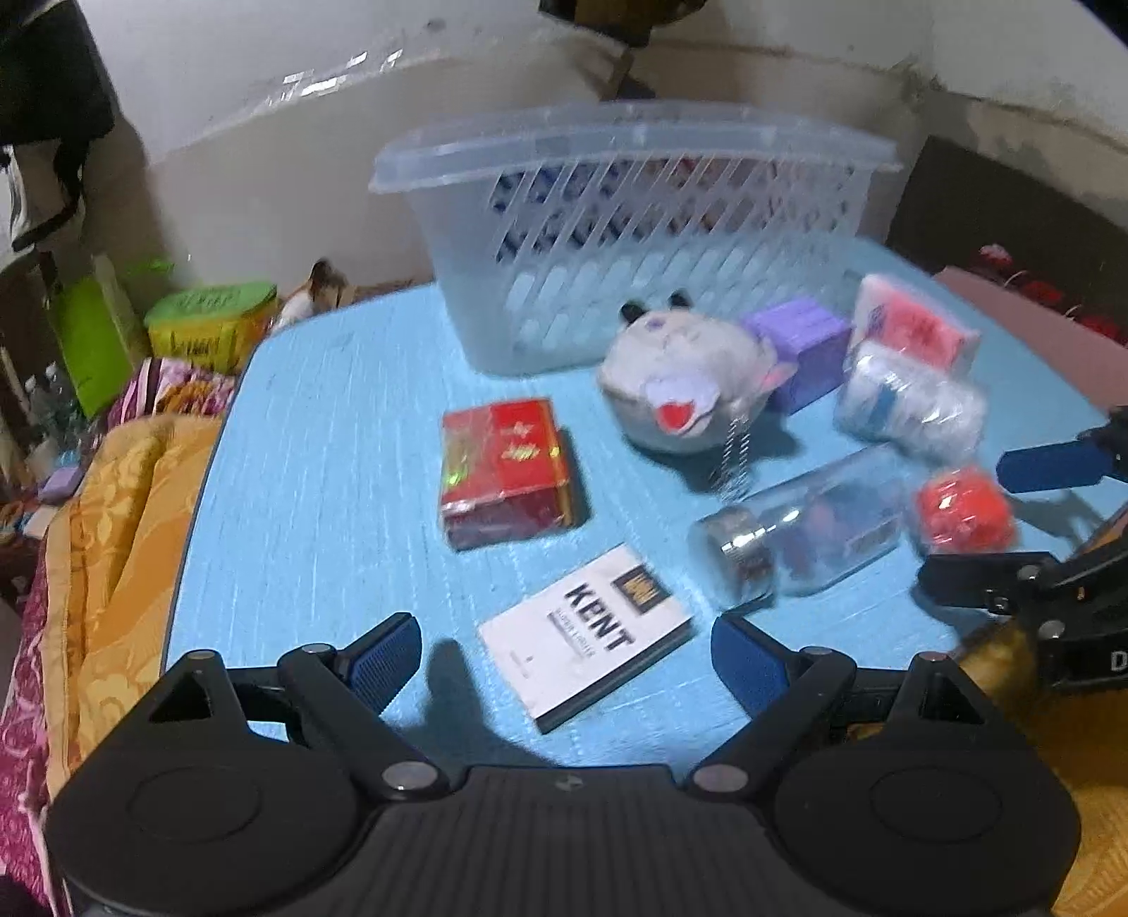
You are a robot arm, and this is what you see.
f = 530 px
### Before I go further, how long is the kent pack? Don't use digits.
fifty-seven millimetres

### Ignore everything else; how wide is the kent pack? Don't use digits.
thirty-nine millimetres

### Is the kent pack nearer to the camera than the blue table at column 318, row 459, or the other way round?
the kent pack

